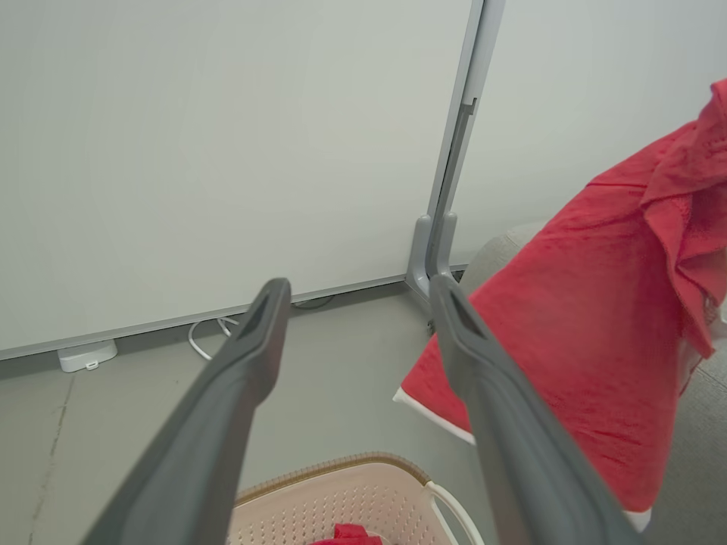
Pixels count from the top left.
Measured from the camera, the closer of the spot at 324,500 and the spot at 642,438 is the spot at 642,438.
Of the spot at 681,240 and the spot at 554,292, the one sitting further away is the spot at 554,292.
The camera sees the spot at 313,48 at a depth of 22.8 inches.
When the spot at 6,500 and the spot at 438,232 are compared by distance to the camera, the closer is the spot at 6,500.
